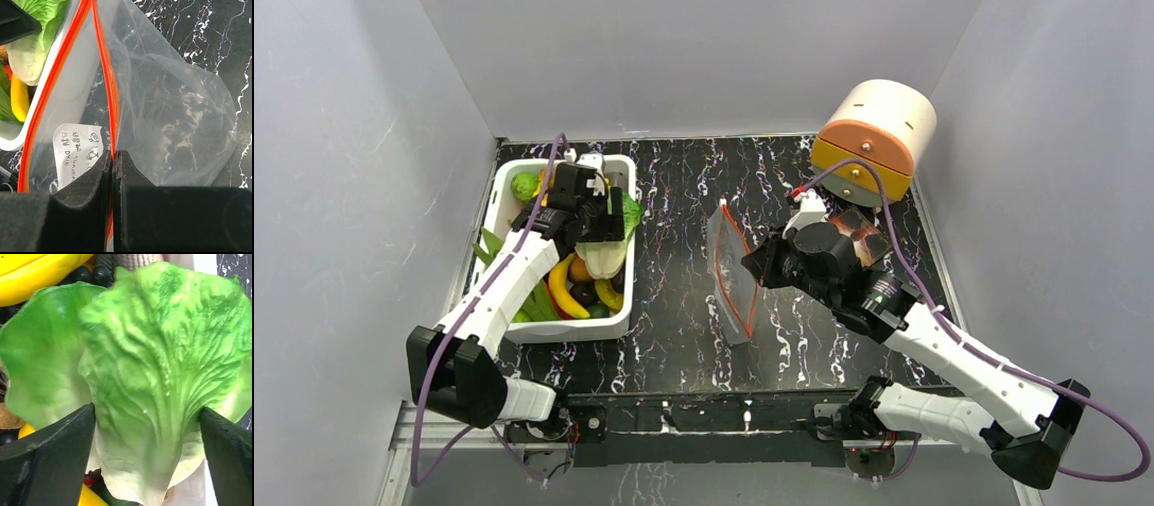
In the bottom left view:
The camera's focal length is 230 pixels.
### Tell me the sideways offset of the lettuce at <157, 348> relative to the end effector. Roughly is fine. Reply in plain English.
My estimate is 6 mm right.

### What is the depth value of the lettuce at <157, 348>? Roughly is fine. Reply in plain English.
The camera is 108 mm from the lettuce at <157, 348>.

